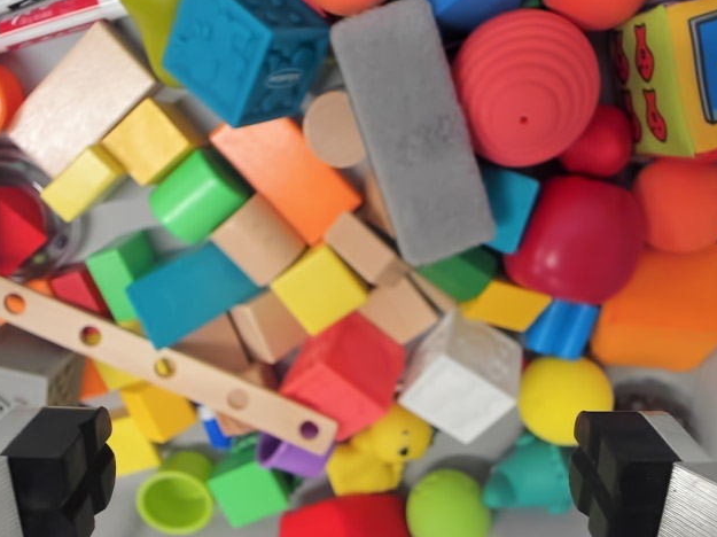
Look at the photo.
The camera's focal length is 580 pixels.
How far does the camera sit from the yellow cube at x=319, y=287, in centimetres?
=> 36.2
How far does the camera sit from the red block at x=347, y=372, in centimetres?
=> 35.5
How far does the camera sit from the ribbed red dome at x=525, y=85, in centimetres?
=> 29.0
How far does the camera sit from the grey slab at x=412, y=131, in centimetres?
=> 29.8
How far does the camera sit from the holed wooden strip at x=154, y=365, in centimetres?
=> 37.1
